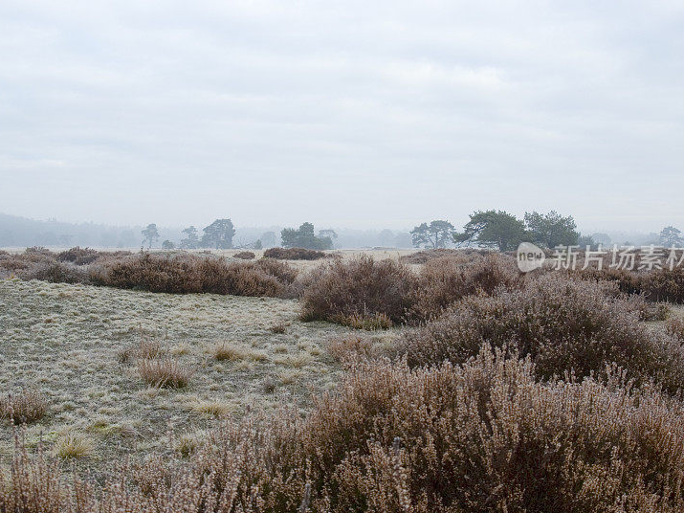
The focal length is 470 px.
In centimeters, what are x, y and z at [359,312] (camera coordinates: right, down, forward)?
(31, 101, 849)

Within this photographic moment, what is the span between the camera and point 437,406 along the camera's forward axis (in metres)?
2.67

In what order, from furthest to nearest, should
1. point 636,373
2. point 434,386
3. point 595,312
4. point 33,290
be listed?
1. point 33,290
2. point 595,312
3. point 636,373
4. point 434,386

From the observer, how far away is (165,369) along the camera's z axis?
488 centimetres

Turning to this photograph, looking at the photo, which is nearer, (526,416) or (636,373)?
(526,416)

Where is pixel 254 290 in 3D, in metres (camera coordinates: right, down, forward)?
(-2.26, 0.89, 12.35)

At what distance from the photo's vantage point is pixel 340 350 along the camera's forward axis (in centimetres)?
587

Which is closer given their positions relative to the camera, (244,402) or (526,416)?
(526,416)

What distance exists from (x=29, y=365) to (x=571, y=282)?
632cm

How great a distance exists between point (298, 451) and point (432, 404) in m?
0.78

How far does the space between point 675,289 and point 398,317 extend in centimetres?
672

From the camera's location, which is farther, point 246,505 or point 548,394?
point 548,394

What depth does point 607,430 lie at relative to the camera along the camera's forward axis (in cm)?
234

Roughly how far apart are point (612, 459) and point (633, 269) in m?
12.7

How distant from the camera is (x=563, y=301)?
16.1ft

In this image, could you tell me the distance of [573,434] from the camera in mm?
2341

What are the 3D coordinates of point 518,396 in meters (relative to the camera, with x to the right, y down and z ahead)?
(0.91, 0.72, 2.43)

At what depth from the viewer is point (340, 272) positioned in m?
9.58

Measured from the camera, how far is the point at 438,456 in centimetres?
234

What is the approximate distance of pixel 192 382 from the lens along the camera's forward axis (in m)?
5.01

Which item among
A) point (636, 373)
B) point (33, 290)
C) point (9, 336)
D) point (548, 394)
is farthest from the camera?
point (33, 290)

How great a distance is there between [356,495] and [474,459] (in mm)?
582

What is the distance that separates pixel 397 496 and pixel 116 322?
7.12 meters
